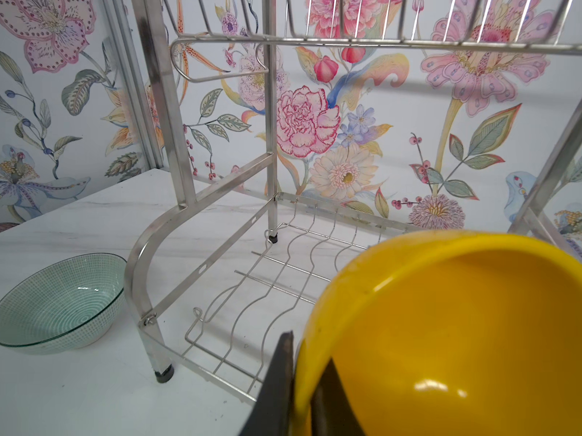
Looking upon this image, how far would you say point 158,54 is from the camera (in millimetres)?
162

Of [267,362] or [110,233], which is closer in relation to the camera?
[267,362]

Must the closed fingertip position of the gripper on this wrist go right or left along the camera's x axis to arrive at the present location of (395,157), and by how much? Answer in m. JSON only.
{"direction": "right", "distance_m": 0.192}

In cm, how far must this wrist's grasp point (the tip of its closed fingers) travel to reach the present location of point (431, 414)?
7.7

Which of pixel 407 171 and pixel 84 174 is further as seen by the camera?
pixel 84 174

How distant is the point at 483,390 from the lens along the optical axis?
112 millimetres

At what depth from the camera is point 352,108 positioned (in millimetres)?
435

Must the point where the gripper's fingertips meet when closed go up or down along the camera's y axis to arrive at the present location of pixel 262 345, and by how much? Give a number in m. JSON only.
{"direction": "down", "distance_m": 0.090}

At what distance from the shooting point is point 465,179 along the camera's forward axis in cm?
40.9

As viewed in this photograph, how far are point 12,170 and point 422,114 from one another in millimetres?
764

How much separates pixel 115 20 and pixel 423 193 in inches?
29.15

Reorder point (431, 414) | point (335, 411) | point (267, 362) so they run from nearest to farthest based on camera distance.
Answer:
1. point (335, 411)
2. point (431, 414)
3. point (267, 362)

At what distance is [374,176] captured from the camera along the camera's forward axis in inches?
18.58

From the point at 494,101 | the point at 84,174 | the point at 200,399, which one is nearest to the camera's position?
the point at 200,399

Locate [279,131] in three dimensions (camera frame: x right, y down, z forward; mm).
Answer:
(-25, -177, 520)

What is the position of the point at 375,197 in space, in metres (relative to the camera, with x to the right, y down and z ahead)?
(0.172, -0.041, 0.488)

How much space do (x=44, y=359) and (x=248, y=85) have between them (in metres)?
0.493

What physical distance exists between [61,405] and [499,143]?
24.32 inches

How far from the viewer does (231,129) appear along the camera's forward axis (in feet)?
1.872

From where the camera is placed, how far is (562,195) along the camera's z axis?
362 mm

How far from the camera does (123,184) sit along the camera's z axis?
590 millimetres

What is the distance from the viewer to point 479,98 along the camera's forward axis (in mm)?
351

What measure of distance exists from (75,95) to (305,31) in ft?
1.665

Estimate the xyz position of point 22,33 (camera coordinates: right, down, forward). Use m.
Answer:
(-0.482, -0.311, 0.438)

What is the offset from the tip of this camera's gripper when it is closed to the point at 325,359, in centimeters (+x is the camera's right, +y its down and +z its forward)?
(0.7, -1.0, -2.9)

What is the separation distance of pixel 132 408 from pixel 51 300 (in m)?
0.162

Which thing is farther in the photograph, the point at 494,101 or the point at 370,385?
the point at 494,101
